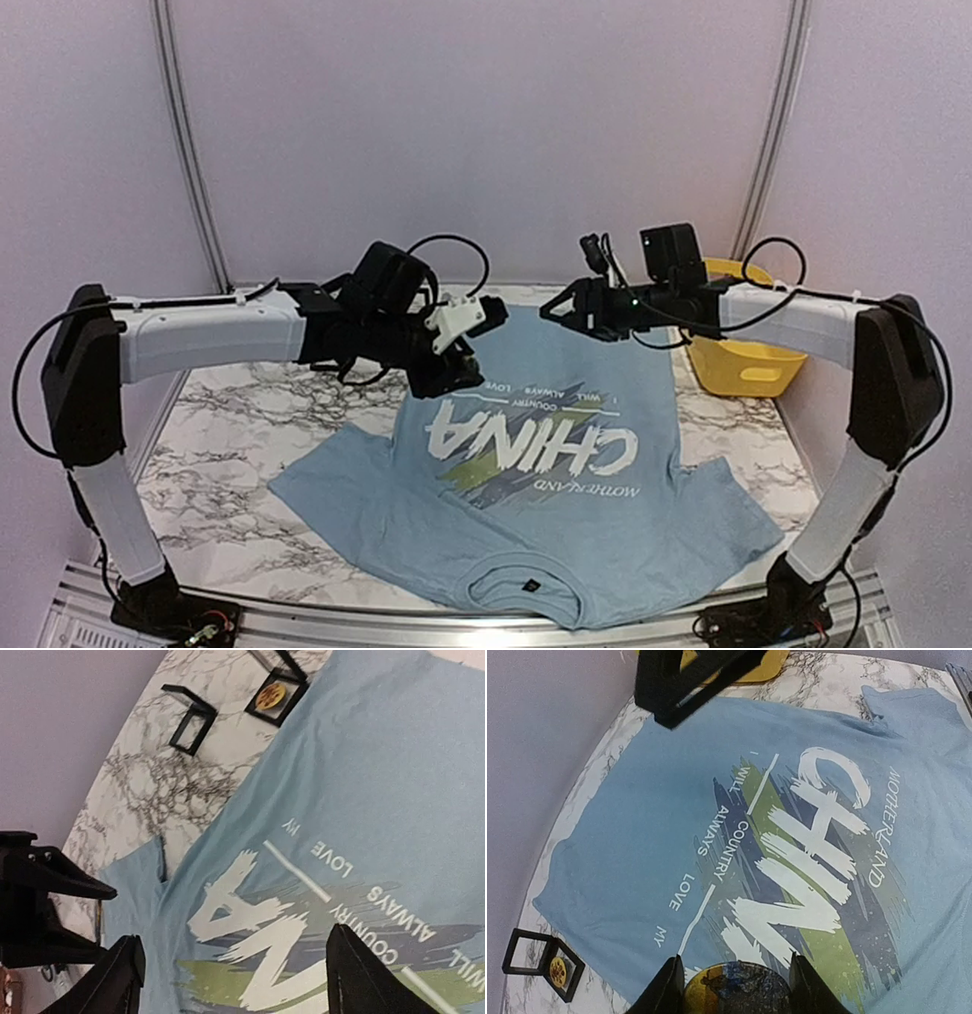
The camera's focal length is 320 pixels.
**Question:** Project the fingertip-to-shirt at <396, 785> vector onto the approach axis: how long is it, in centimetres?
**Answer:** 16.7 cm

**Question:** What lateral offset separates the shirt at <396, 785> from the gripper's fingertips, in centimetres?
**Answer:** Right: 15.3 cm

